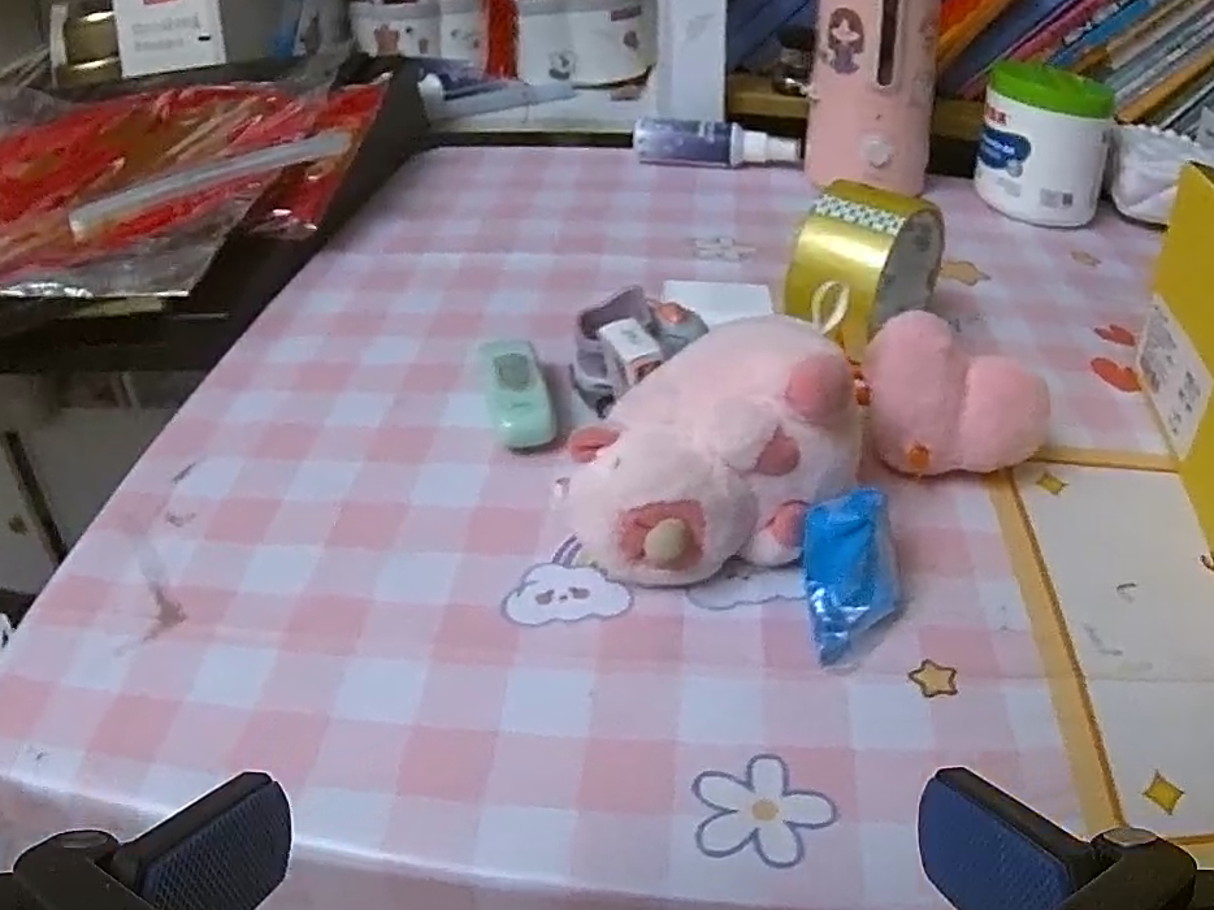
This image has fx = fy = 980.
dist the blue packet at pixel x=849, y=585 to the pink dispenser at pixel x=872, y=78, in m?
0.419 meters
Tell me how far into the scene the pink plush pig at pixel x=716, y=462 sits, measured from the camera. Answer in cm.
30.5 centimeters
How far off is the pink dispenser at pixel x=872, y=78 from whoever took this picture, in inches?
22.1 inches
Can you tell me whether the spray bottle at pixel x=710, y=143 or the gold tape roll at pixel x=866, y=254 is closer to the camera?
The gold tape roll
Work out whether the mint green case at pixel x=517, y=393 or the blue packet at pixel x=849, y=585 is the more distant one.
The mint green case
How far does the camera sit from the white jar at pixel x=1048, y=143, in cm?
56.1 centimeters
